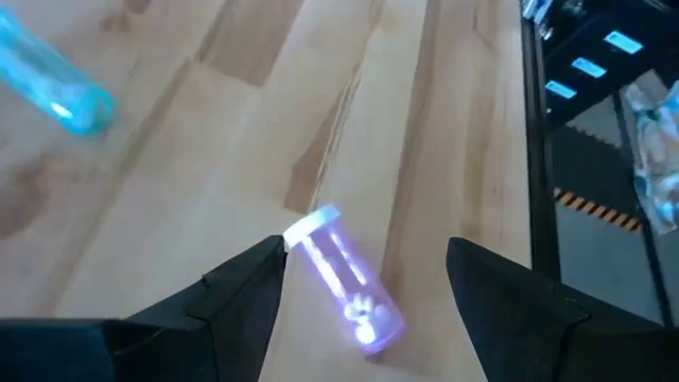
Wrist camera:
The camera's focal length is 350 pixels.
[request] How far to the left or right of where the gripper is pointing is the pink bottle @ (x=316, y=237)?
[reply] Looks like 2.1 cm left.
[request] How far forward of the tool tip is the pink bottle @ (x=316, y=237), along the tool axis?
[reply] Something like 3.4 cm.
